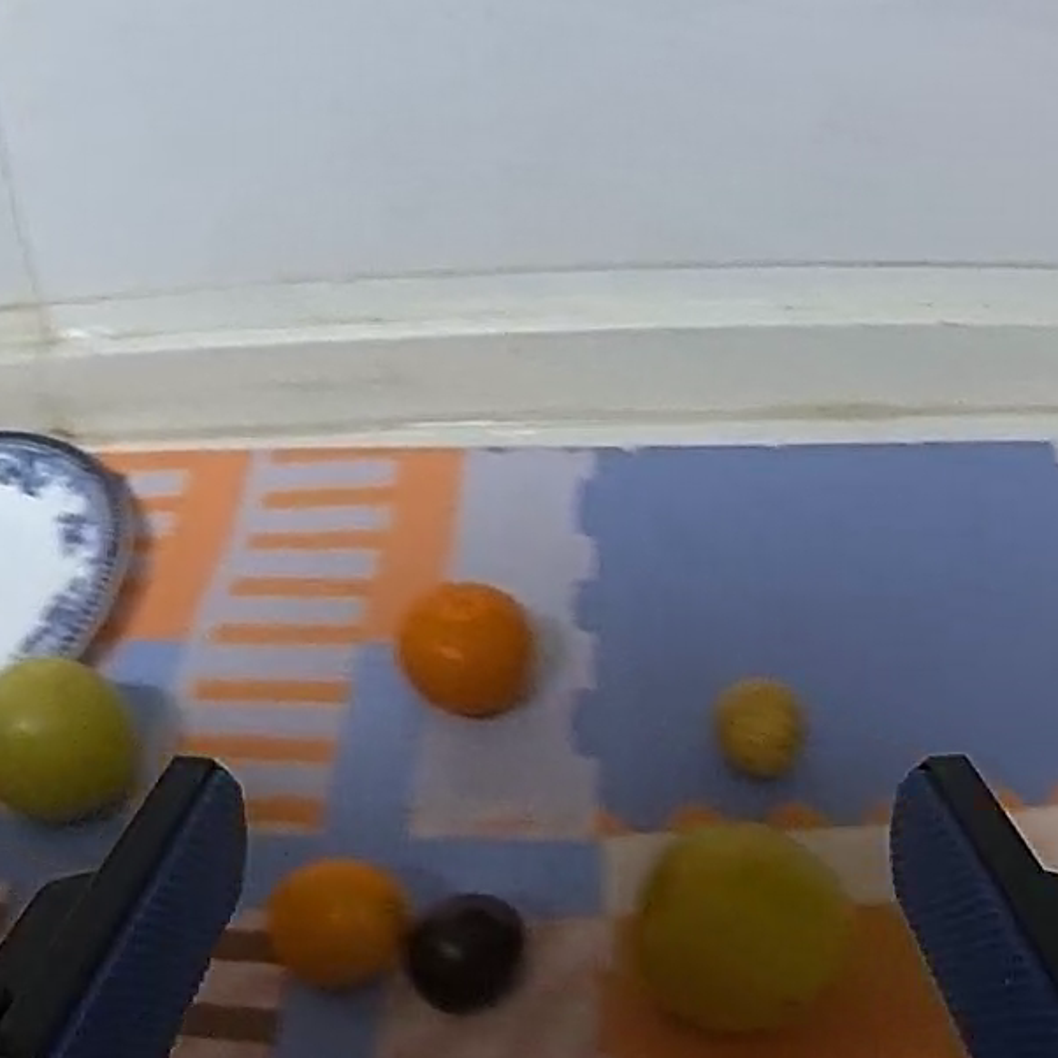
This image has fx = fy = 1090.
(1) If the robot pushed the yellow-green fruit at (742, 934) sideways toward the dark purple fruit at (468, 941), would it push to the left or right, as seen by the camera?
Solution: Left.
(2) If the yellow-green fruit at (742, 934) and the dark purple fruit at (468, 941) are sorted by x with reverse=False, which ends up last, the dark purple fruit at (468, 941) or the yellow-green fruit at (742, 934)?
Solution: The yellow-green fruit.
